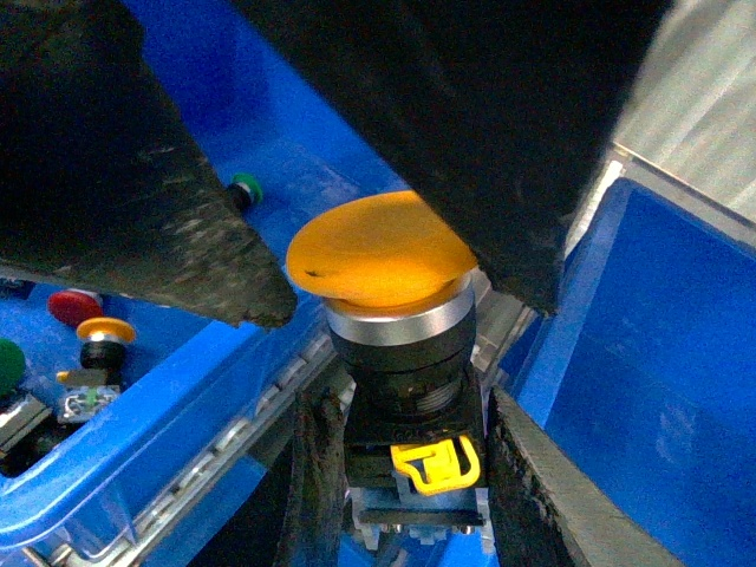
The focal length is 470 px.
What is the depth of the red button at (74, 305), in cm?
35.0
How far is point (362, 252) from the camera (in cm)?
7.6
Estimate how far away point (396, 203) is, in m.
0.09
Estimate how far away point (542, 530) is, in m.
0.07
